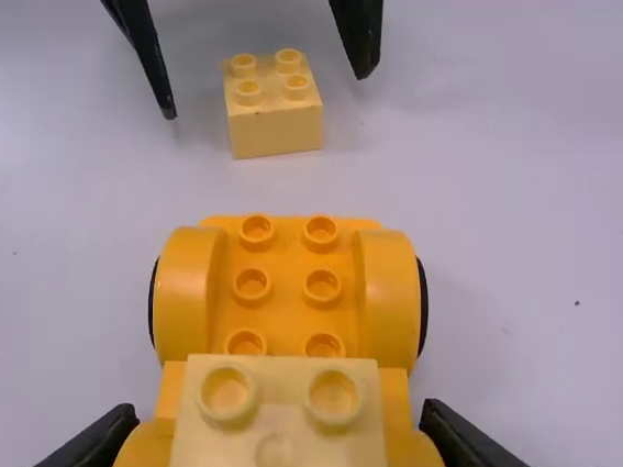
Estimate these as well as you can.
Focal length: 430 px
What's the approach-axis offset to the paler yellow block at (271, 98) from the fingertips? Roughly 3.3in ahead of the tips.
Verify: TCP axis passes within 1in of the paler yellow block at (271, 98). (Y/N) N
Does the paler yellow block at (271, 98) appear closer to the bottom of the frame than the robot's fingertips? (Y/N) N.
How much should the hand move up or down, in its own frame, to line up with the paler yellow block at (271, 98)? Shift 2.4in up.
